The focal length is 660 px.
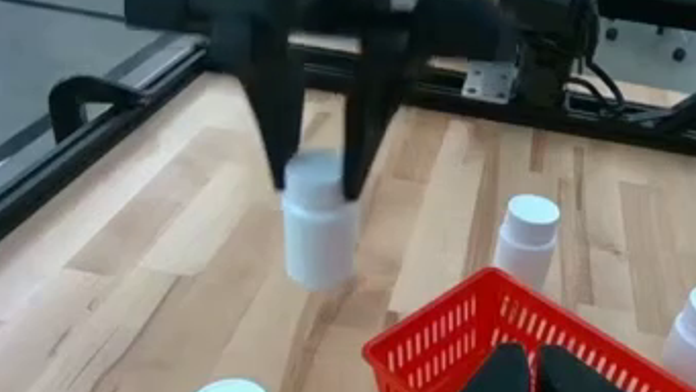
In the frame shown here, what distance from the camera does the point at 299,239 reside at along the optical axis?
36.3 centimetres

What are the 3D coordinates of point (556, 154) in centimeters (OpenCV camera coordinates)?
(21.0, -4.3, 64.8)

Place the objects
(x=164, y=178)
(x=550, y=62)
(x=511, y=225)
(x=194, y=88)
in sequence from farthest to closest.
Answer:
(x=194, y=88), (x=550, y=62), (x=164, y=178), (x=511, y=225)

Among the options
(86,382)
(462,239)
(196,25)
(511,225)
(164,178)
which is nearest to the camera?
(196,25)

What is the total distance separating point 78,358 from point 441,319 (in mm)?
214

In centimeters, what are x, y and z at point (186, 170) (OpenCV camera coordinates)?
(-13.1, -2.0, 59.4)

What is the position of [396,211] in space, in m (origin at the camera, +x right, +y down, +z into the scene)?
(0.042, 0.013, 0.554)

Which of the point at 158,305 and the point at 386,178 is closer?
the point at 158,305

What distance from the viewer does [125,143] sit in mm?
630

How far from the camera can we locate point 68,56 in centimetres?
297.7

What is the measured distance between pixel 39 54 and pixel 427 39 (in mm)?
2998

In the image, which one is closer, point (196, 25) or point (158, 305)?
point (196, 25)

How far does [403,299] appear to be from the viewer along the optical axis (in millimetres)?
460

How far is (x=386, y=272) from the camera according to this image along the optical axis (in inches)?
19.08

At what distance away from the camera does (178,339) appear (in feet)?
1.394

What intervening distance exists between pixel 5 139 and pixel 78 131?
77.91 inches

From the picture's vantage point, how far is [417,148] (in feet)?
2.113

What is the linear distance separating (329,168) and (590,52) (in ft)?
1.412

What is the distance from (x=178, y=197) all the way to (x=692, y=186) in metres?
0.470

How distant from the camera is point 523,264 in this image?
437mm

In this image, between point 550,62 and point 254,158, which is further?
point 550,62

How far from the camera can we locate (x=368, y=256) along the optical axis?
0.501 metres

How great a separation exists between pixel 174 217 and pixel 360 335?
18.8cm
